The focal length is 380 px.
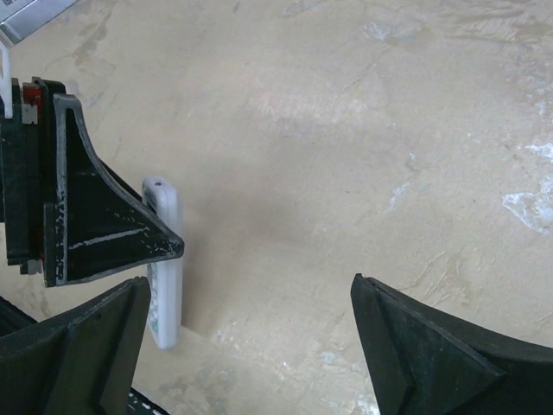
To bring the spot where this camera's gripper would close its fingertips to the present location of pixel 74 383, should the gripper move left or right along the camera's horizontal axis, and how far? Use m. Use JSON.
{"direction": "left", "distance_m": 0.037}

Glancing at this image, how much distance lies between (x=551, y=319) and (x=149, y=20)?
1.448ft

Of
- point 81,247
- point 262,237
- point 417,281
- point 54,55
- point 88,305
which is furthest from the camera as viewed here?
point 54,55

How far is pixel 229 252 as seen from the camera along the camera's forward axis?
31.9 centimetres

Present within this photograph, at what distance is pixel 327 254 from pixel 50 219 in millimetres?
189

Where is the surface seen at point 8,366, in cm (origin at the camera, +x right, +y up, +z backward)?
(-4.6, -2.7, -6.0)

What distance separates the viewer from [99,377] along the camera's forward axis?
0.097 metres

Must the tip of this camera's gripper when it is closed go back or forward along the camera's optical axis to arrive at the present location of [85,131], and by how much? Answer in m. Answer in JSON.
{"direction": "forward", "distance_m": 0.031}

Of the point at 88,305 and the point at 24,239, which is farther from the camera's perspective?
the point at 24,239

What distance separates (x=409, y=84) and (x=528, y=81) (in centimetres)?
7.5

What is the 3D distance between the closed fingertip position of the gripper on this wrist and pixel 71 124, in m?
0.114

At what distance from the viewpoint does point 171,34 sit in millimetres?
386

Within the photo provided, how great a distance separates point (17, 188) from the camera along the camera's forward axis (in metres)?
0.176

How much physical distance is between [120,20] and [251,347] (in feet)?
1.250

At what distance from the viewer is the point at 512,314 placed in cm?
24.1

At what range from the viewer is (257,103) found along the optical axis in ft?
1.094

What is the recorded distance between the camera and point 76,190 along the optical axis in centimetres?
19.1

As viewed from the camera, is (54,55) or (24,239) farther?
(54,55)

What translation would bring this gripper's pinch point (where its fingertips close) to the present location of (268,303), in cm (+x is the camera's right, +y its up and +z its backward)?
(0.3, -4.8, -15.1)

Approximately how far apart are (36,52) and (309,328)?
1.577 ft

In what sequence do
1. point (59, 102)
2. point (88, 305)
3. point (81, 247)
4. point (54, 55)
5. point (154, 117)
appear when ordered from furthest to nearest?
point (54, 55), point (154, 117), point (81, 247), point (59, 102), point (88, 305)

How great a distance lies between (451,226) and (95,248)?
230 millimetres

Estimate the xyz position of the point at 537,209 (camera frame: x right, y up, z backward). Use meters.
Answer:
(0.166, -0.001, -0.246)

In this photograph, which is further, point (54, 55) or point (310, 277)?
point (54, 55)

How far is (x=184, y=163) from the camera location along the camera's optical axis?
0.352 meters

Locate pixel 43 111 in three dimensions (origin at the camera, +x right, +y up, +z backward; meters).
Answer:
(-0.114, 0.047, -0.176)

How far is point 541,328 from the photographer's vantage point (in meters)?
0.234
